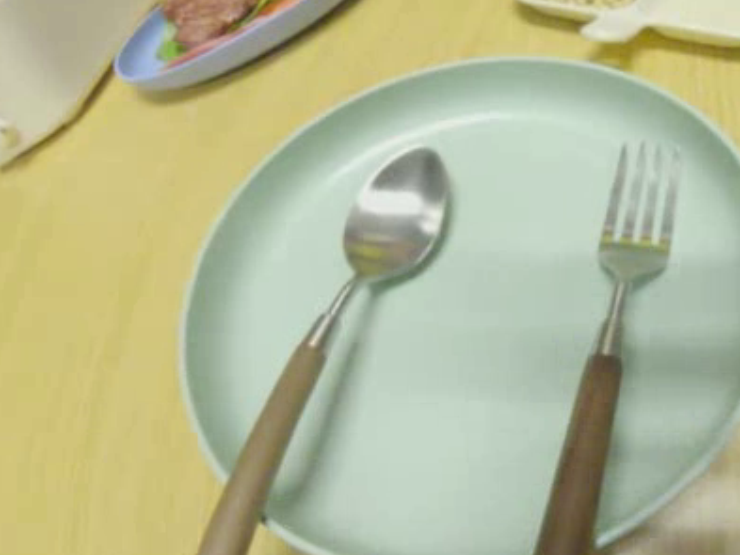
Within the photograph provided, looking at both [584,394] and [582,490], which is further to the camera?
[584,394]

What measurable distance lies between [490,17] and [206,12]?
0.212m

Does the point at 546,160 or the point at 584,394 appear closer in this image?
the point at 584,394

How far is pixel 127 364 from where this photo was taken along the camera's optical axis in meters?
0.269

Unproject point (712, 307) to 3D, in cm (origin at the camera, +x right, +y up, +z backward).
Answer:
(10.5, -0.9, -16.6)

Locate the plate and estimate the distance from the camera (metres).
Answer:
(469, 433), 0.181 metres

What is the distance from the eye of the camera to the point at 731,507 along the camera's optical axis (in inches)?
5.44

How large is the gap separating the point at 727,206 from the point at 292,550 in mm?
201

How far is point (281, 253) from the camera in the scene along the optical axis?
0.814ft

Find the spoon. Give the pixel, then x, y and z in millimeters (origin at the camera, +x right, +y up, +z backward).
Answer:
[285, 411], at (-28, -44, -181)

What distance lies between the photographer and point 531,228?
214 mm

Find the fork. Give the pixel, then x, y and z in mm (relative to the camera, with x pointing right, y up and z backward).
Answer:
(597,414), at (61, -43, -152)

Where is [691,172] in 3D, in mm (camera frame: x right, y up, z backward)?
(110, 47, -192)

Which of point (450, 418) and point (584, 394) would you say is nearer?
point (584, 394)

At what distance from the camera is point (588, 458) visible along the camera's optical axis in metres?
0.143

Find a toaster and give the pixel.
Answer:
(27,40)

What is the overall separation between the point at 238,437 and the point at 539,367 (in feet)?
0.352

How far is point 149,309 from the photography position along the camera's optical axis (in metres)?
0.280

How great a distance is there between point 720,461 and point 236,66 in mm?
361

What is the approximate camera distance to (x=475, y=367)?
193 mm

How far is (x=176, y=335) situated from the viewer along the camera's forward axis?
26.3 cm
